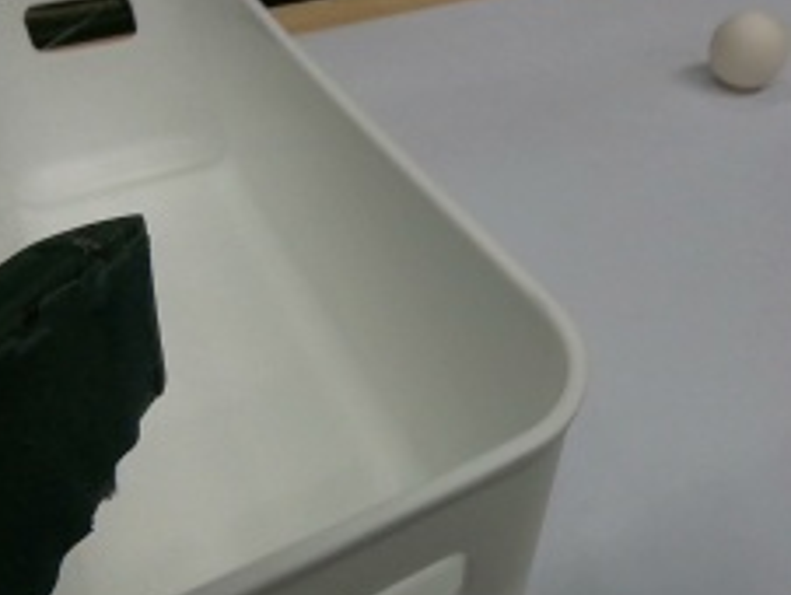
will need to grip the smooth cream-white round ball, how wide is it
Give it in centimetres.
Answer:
3.7 centimeters.
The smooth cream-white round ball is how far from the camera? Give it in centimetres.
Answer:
39.0 centimeters.
